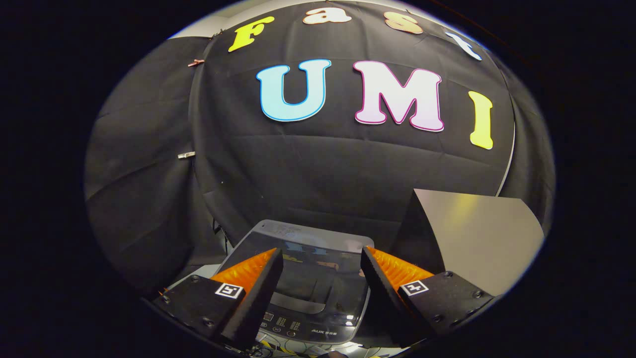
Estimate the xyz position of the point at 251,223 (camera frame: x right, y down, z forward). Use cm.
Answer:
(-44.2, 27.6, 93.1)

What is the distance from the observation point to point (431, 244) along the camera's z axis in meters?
0.16

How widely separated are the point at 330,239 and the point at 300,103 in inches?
22.45

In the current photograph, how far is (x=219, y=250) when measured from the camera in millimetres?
991

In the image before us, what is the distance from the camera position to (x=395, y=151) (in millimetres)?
566

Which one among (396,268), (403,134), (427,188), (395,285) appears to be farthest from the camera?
(427,188)

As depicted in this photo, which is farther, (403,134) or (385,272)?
(403,134)

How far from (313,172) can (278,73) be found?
53.1 centimetres

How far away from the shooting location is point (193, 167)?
764 mm

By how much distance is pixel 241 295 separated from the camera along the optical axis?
6.2 centimetres

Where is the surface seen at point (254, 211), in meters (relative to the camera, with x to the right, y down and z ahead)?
(-0.393, 0.172, 0.876)

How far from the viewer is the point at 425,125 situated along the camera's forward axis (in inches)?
19.27

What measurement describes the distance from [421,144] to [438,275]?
0.61 metres

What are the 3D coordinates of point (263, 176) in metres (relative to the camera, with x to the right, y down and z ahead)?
(-0.286, -0.052, 0.753)

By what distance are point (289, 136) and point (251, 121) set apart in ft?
0.71

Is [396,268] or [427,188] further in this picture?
[427,188]

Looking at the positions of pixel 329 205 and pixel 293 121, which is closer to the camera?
pixel 293 121

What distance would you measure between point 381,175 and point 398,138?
0.18 metres

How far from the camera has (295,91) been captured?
54.6cm

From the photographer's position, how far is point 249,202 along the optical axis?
0.85 m

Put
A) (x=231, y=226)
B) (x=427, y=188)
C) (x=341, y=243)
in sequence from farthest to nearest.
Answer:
(x=231, y=226), (x=427, y=188), (x=341, y=243)

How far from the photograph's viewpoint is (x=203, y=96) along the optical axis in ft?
2.04

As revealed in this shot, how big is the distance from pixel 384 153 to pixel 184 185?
1092 millimetres
